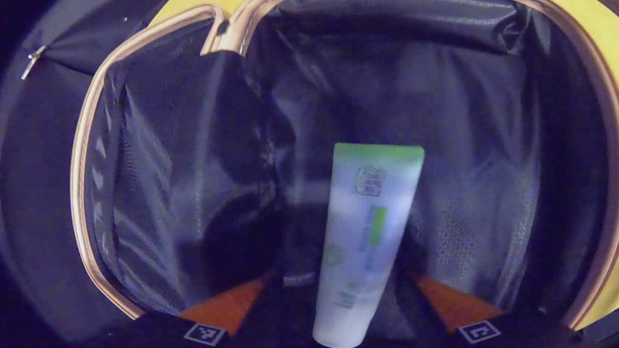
<question>For this image, determine the depth of point (x=506, y=178). Measure in inches. Digits only.</question>
<answer>4.7</answer>
<question>What's the depth of point (x=450, y=171) in this frame, in inches? Digits only.</question>
<answer>5.1</answer>
<question>What is the direct line distance between point (x=327, y=94) and point (x=349, y=67), in inches? Digits only.</question>
<answer>1.0</answer>
<question>How much distance separates the camera from point (x=491, y=79), in inches? Digits only.</question>
<answer>4.6</answer>
<question>Range to point (x=465, y=240), in inches? Digits only.</question>
<answer>5.0</answer>
<question>What's the depth to point (x=313, y=186), in inches? Digits only.</question>
<answer>5.6</answer>
<question>For this image, determine the depth of point (x=327, y=94). Measure in inches. Digits only.</question>
<answer>5.6</answer>
